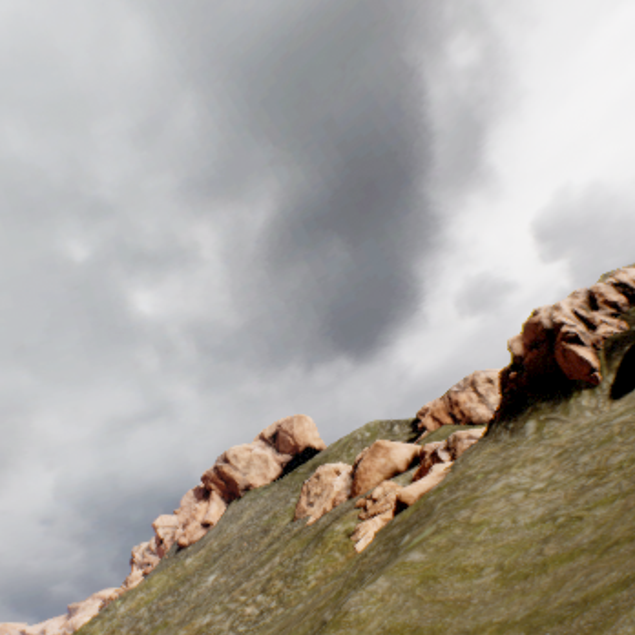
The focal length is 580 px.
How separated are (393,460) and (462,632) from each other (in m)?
55.5

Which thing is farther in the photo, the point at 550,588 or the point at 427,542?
the point at 427,542

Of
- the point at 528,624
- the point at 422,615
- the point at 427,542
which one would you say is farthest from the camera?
the point at 427,542

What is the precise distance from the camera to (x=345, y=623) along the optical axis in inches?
630

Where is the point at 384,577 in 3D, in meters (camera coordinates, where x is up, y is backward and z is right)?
(-8.52, -18.22, 2.13)

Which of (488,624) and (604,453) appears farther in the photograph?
(604,453)

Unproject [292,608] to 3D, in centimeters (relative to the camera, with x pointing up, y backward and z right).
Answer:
(-2082, -3930, -179)

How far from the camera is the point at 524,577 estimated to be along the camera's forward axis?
46.4ft

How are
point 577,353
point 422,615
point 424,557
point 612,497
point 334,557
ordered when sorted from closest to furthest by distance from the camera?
1. point 422,615
2. point 612,497
3. point 424,557
4. point 577,353
5. point 334,557

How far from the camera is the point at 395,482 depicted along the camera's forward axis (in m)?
62.0

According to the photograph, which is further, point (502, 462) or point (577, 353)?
point (577, 353)

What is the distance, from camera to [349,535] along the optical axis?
5126cm

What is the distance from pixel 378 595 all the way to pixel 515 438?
631 inches

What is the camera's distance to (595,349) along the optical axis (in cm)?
3144

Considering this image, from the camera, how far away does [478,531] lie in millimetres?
19195

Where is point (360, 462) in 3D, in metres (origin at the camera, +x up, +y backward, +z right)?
(-17.92, -69.02, 5.02)

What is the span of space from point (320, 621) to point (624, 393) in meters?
17.3

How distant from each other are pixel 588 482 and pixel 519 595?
24.6 ft

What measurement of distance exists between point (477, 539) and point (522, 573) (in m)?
4.15

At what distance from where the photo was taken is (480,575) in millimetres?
15680

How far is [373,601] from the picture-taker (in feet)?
55.2

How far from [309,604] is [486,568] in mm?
23354

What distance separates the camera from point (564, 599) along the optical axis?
11069mm
